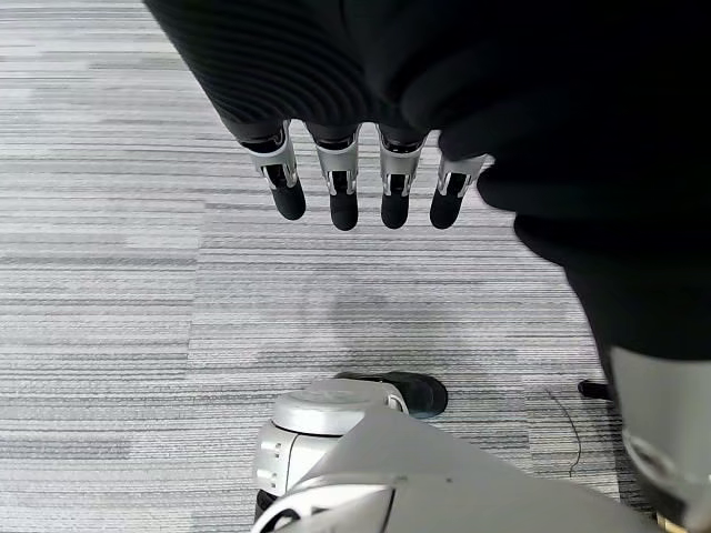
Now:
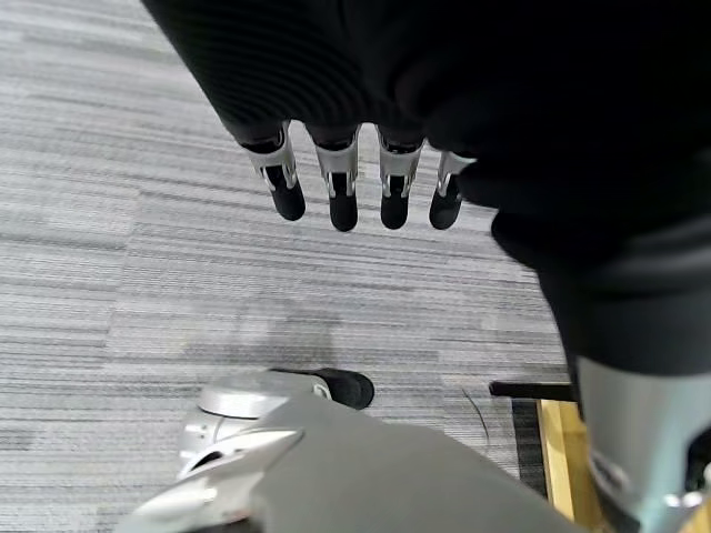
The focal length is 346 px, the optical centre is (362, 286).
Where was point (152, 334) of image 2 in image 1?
[227, 344]
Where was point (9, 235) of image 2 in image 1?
[94, 258]
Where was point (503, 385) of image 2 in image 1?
[596, 385]
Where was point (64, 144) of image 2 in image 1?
[133, 166]
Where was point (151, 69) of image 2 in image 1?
hidden
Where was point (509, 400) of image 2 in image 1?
[603, 401]
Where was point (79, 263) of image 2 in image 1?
[157, 280]
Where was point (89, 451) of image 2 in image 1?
[180, 457]
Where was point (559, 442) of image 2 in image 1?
hidden
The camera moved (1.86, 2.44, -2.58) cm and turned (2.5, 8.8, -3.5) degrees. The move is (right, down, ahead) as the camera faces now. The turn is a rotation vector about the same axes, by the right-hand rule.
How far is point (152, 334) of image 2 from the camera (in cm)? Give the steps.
Same point in image 1: (227, 344)
Lens distortion: small
Corrected for the turn = (227, 344) rotated by (-2.5, -8.8, 3.5) degrees = (156, 354)
Parallax in y = 354 - 334 = 20 px
Pixels from centre = 354 - 286 = 68 px
Depth = (focal length * move down - pixels from centre * move ahead) / parallax = (346 * 2.44 - 68 * (-2.58)) / 20 = (844.24 - (-175.44)) / 20 = 1019.68 / 20 = 51.0 cm
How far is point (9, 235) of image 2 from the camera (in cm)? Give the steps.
Same point in image 1: (94, 258)
Lens distortion: small
Corrected for the turn = (94, 258) rotated by (-2.5, -8.8, 3.5) degrees = (0, 250)
Parallax in y = 250 - 235 = 15 px
Pixels from centre = 250 - 286 = -36 px
Depth = (focal length * move down - pixels from centre * move ahead) / parallax = (346 * 2.44 - (-36) * (-2.58)) / 15 = (844.24 - 92.88) / 15 = 751.36 / 15 = 50.1 cm
